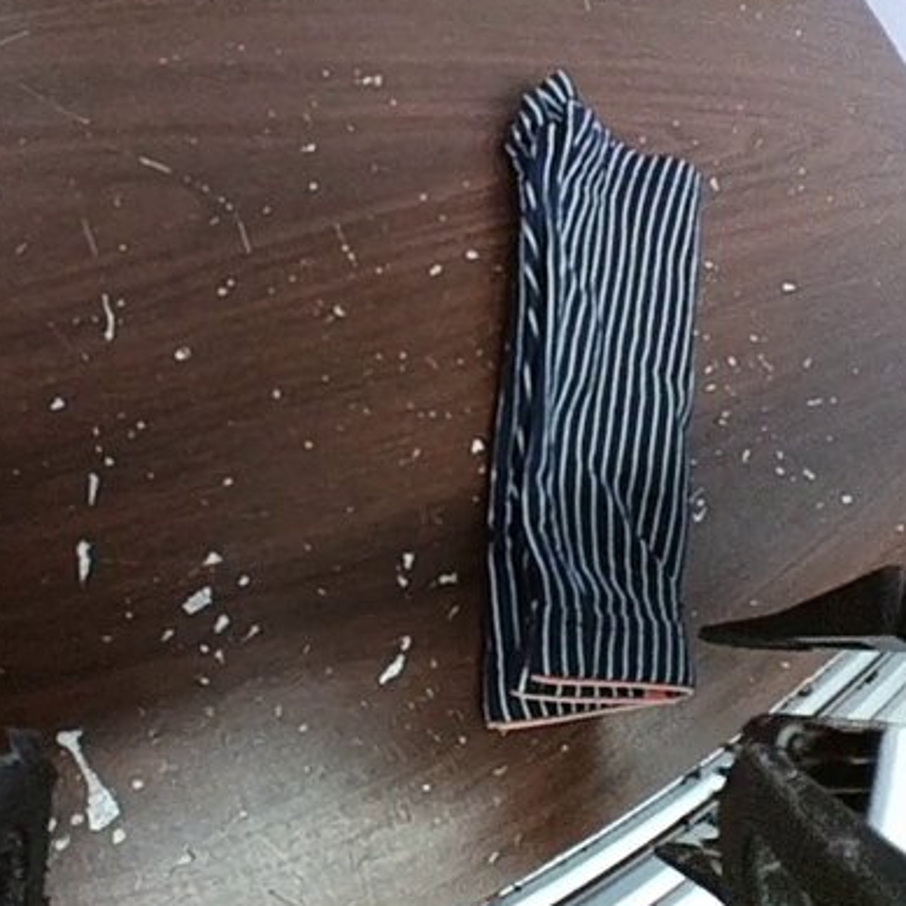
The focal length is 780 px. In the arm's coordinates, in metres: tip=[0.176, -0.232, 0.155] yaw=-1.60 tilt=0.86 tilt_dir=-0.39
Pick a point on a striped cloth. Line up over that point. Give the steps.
Striped cloth: at (588, 490)
Spot straight below the gripper: (212, 722)
Offset right in the image ≈ 0.136 m
Offset up in the image ≈ 0.084 m
Image right, in the arm's axes = (cos(yaw), sin(yaw)) = (cos(-1.60), sin(-1.60)) = (-0.029, -1.000)
Image up, in the arm's axes = (-sin(yaw), cos(yaw)) = (1.000, -0.029)
Move = offset right · image right + offset up · image up = 0.136 · (-0.029, -1.000) + 0.084 · (1.000, -0.029) = (0.080, -0.138) m
New position = tip + move = (0.176, -0.232) + (0.080, -0.138) = (0.256, -0.370) m
Distance to move = √(0.080² + (-0.138)²) = 0.160 m
Lined up before moving (within 0.02 m)? 0.160 ≥ 0.02, so no
